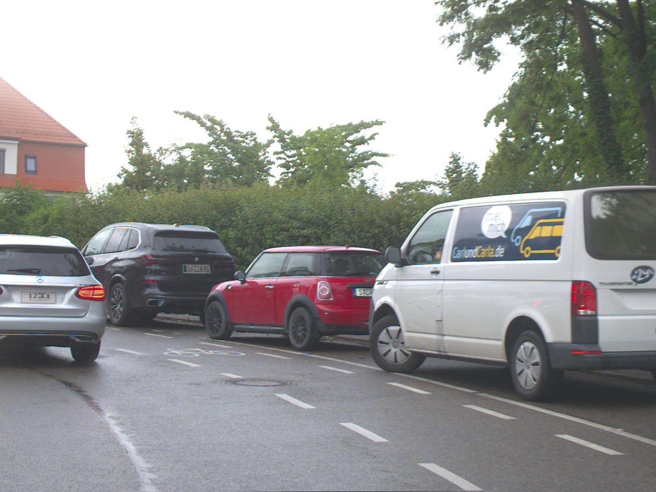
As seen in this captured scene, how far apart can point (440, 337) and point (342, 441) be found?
4.16m

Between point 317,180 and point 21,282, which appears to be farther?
point 317,180

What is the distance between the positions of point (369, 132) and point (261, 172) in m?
3.18

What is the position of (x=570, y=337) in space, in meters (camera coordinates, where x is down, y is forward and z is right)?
(0.82, 12.64, 2.19)

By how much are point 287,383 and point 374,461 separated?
17.0 feet

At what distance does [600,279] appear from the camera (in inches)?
491

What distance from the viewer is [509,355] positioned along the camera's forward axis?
13604 millimetres

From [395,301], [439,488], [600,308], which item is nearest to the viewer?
[439,488]

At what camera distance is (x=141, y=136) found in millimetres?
36605

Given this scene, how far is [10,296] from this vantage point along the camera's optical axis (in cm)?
1472

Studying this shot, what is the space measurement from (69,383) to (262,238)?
44.4 feet

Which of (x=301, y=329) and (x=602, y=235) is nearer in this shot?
(x=602, y=235)

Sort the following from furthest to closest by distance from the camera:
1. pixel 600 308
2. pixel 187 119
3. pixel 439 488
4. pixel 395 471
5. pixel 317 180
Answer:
pixel 187 119
pixel 317 180
pixel 600 308
pixel 395 471
pixel 439 488

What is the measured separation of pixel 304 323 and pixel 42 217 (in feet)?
74.1

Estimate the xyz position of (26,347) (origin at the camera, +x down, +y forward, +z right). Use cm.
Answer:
(107, 1487, -318)

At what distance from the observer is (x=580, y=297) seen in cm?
1257

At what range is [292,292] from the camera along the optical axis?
1942cm

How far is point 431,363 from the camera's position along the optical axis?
15.3m

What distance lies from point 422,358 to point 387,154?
2018 centimetres

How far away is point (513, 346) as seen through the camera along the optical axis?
13459 millimetres

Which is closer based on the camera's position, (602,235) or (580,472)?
(580,472)

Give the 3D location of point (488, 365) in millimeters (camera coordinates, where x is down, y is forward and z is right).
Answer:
(1187, 14033, 1605)

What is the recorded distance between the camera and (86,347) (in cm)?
1500
